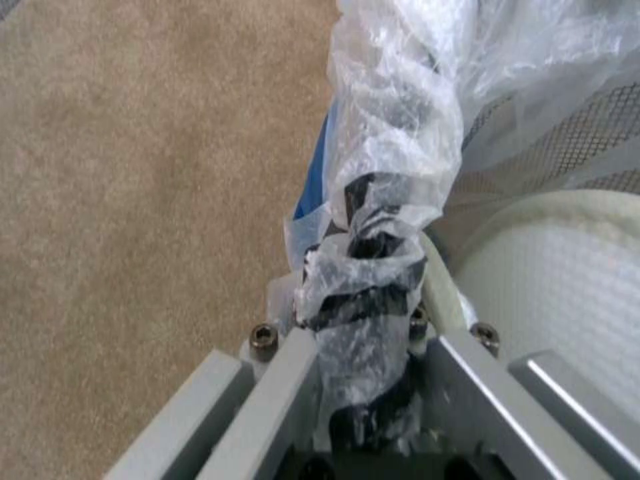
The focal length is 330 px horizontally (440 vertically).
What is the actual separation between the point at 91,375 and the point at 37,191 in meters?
0.168

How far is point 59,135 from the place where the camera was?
374 millimetres

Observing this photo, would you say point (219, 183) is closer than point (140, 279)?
No

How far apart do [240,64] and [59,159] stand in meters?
0.247

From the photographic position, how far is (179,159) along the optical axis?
403 millimetres

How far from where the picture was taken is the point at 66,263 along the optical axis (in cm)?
33.1

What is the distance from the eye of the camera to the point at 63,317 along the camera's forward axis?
0.315 meters

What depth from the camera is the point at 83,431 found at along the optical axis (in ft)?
0.953

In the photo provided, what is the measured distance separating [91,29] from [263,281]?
0.355m

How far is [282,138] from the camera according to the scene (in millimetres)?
455

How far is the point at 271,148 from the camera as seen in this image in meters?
0.445

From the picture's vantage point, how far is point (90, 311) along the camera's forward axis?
32.3cm

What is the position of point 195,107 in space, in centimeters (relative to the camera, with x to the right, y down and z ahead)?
(-16.5, -13.5, 43.5)

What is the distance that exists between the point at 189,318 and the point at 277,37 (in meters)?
0.361

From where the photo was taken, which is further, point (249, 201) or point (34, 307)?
point (249, 201)

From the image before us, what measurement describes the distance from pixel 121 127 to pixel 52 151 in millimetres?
74

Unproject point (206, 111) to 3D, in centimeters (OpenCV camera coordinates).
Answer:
(-15.1, -13.2, 43.7)

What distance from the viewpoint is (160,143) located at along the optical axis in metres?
0.404

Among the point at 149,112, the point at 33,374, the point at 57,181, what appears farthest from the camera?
the point at 149,112

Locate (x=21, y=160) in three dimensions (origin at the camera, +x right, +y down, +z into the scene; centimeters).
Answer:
(-32.7, -6.7, 35.5)

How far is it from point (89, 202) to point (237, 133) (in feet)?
0.596

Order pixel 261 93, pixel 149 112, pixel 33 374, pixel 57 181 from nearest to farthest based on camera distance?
1. pixel 33 374
2. pixel 57 181
3. pixel 149 112
4. pixel 261 93

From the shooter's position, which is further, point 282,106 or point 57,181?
point 282,106
